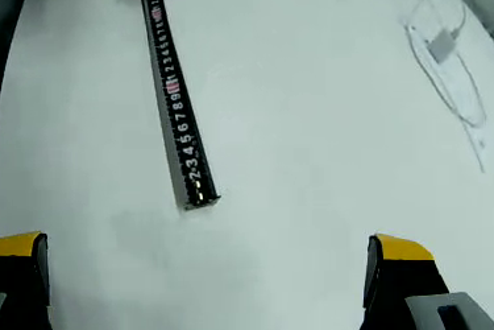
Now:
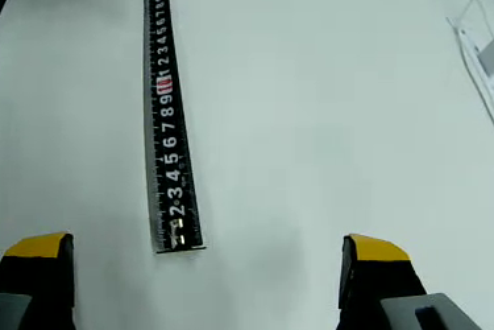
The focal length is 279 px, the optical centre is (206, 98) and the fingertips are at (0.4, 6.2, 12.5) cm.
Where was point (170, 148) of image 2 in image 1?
[184, 131]
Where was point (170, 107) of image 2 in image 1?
[180, 102]
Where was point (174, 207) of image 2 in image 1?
[192, 173]
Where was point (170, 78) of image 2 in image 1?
[177, 81]
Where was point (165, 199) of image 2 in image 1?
[185, 168]
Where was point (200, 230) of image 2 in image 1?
[214, 188]
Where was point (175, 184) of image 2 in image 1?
[191, 156]
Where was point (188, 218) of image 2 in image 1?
[204, 180]
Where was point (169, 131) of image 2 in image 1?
[181, 119]
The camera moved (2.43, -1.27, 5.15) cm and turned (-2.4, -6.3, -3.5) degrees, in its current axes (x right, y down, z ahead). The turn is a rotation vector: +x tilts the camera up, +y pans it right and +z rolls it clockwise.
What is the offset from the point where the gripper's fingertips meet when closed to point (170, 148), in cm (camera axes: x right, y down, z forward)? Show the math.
Match in image 1: (184, 131)
Lens distortion: small
Without the rotation = (184, 131) rotated by (2.4, 6.3, 3.5) degrees = (213, 119)
Parallax in x = 213 - 170 = 43 px
Pixels from centre = 213 - 206 = 7 px
Depth = (focal length * move right - pixels from centre * move ahead) / parallax = (279 * 2.43 - 7 * 5.15) / 43 = (677.97 - 36.05) / 43 = 641.92 / 43 = 14.9 cm
Right of the camera = (x - centre x) * depth / focal length = (170 - 206) * 14.9 / 279 = -1.9 cm
Down from the camera = (y - centre y) * depth / focal length = (148 - 98) * 14.9 / 279 = 2.7 cm
From the fingertips = (right, down, depth) - fingertips = (-1.9, 2.7, 14.9) - (0.4, 6.2, 12.5) = (-2.3, -3.5, 2.4) cm
Between the fingers? no
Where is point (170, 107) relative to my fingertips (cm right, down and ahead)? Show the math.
Match in image 1: (180, 102)
Lens distortion: small
Without the rotation = (180, 102) rotated by (2.4, 6.3, 3.5) degrees = (211, 90)
Parallax in x = 211 - 170 = 41 px
Pixels from centre = 211 - 206 = 5 px
Depth = (focal length * move right - pixels from centre * move ahead) / parallax = (279 * 2.43 - 5 * 5.15) / 41 = (677.97 - 25.75) / 41 = 652.22 / 41 = 15.9 cm
Right of the camera = (x - centre x) * depth / focal length = (170 - 206) * 15.9 / 279 = -2.1 cm
Down from the camera = (y - centre y) * depth / focal length = (107 - 98) * 15.9 / 279 = 0.5 cm
From the fingertips = (right, down, depth) - fingertips = (-2.1, 0.5, 15.9) - (0.4, 6.2, 12.5) = (-2.5, -5.7, 3.4) cm
Between the fingers? no
